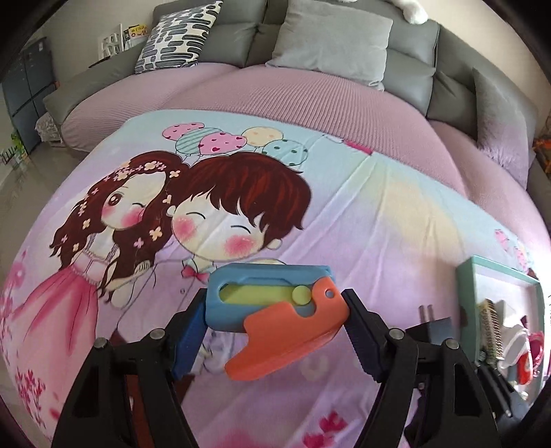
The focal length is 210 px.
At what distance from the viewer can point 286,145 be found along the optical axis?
26.1cm

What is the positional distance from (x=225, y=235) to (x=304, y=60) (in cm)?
66.0

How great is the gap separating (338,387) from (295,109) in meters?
0.42

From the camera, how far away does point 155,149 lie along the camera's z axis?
0.791 ft

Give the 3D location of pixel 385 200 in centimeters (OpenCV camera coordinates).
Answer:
(13.0, -4.4, 22.2)

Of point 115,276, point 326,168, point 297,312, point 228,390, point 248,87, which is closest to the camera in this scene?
point 297,312

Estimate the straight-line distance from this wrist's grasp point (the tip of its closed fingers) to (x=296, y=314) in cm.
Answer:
3.6

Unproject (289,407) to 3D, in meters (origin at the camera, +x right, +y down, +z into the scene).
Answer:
(0.010, 0.121, 0.115)

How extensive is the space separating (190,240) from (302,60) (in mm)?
673

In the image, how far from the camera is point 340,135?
1.036 ft

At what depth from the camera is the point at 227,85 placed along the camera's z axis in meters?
0.42

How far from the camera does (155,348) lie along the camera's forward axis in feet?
0.21

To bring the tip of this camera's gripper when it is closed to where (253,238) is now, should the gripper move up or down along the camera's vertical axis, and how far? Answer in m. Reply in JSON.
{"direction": "up", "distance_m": 0.034}

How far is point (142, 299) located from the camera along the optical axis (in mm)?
147

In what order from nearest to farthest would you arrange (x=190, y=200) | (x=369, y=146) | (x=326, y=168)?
(x=190, y=200)
(x=326, y=168)
(x=369, y=146)

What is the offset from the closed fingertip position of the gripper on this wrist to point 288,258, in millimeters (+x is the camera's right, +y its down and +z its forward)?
(12, -17, 47)

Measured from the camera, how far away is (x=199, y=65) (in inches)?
24.15

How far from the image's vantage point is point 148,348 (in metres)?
0.06

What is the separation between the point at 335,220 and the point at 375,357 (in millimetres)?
152

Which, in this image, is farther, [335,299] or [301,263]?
[301,263]

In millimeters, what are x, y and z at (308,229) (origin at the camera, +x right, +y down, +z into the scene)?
(31, -7, 193)

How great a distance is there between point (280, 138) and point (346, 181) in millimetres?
111

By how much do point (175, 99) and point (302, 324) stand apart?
1.830 feet

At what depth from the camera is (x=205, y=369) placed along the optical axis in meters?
0.13

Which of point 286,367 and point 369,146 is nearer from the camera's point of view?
point 286,367

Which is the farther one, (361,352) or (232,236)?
(232,236)

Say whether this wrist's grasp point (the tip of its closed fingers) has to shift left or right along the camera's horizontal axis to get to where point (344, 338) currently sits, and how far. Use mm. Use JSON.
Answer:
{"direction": "right", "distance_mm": 55}
